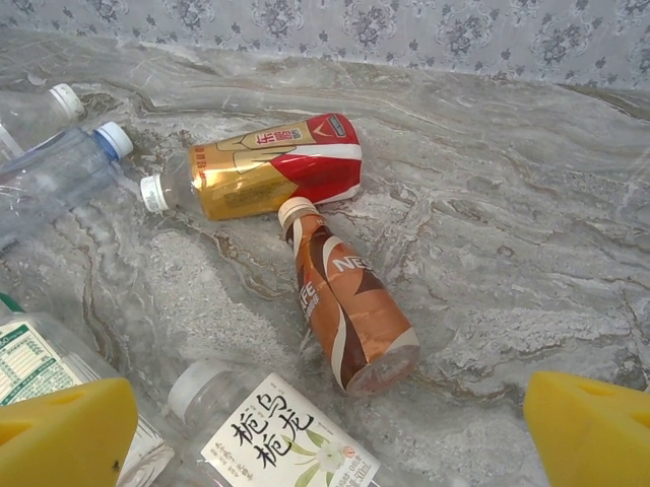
Relative to the bluish bottle at <56, 167>, the gold-and-red bottle at <269, 167> is on the right in the image.
If the robot picked up the bluish bottle at <56, 167>, it would carry it to the brown bottle at <350, 315> by moving it to the right in the frame.
In this shot, the vertical image direction of the bluish bottle at <56, 167> with respect to the brown bottle at <350, 315> is up.
The brown bottle at <350, 315> is the target; the vertical direction the gold-and-red bottle at <269, 167> needs to travel in the image is down.
